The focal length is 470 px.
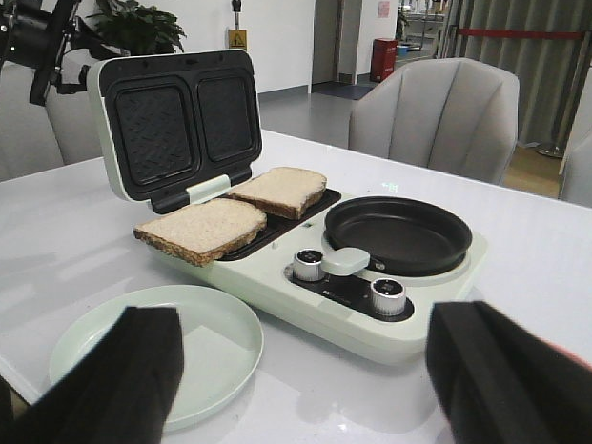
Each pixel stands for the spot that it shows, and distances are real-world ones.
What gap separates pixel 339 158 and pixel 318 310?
62.5cm

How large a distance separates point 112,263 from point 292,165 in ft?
1.495

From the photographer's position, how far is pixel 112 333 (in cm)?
9.2

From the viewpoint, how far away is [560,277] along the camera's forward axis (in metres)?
0.603

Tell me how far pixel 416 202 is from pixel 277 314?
0.250 m

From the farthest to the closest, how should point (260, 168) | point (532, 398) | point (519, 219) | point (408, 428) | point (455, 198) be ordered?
point (260, 168) > point (455, 198) > point (519, 219) > point (408, 428) > point (532, 398)

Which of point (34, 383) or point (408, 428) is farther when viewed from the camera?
point (34, 383)

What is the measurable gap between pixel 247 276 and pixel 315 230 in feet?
0.421

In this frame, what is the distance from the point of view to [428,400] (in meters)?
0.412

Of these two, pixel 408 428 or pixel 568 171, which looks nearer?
pixel 408 428

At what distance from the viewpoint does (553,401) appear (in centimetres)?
7.2

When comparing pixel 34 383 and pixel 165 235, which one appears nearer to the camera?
pixel 34 383

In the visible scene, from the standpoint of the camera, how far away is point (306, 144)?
109.0 centimetres

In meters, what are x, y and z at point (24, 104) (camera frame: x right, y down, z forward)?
(-0.558, -0.242, 0.967)

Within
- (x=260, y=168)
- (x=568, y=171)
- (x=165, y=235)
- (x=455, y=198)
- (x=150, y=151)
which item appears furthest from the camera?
(x=568, y=171)

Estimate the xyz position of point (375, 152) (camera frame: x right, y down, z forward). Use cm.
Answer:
(24.7, -21.5, 145.8)

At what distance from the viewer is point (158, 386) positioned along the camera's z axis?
8.8 centimetres

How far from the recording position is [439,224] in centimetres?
57.4

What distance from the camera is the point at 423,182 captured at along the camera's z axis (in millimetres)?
894

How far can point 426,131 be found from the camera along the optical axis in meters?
1.414

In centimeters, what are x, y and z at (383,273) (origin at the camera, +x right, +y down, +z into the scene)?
(8.9, 5.3, 47.9)

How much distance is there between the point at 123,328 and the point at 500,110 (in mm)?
1304

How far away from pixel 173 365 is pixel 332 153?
957mm
